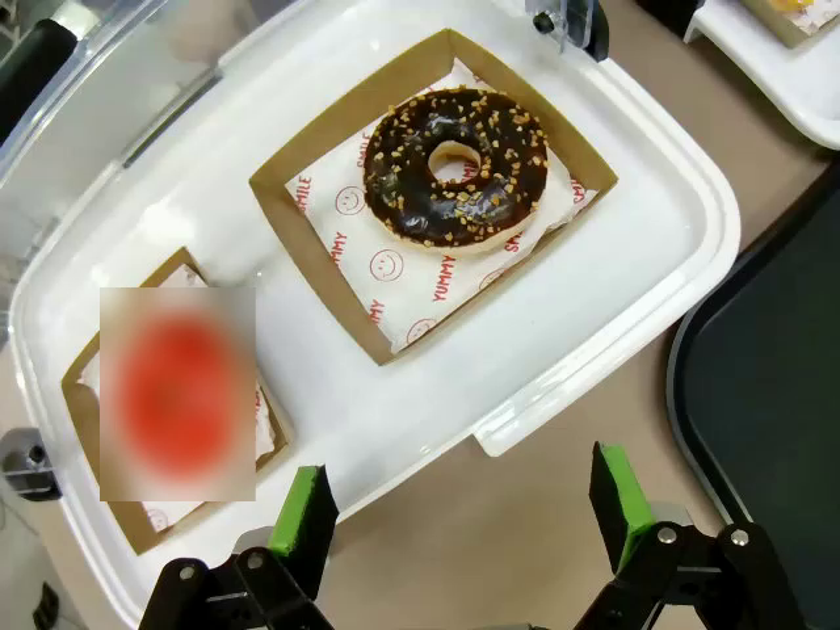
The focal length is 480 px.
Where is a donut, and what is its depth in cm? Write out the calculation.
Position in the image: (479, 125)
Edge pixels: (364, 170), (546, 170)
Size in pixels = 546 − 364 = 182 px
Real size ≈ 8.8 cm
Distance from the camera = focal length × real size / size in pixels = 480 × 8.8 / 182 = 23.2 cm
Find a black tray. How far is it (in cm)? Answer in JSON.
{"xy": [754, 364], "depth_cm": 20.9}
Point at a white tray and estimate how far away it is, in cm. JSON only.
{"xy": [646, 255], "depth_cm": 22.2}
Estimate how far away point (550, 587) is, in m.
0.21
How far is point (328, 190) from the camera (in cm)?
25.9
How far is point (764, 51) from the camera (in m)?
0.21
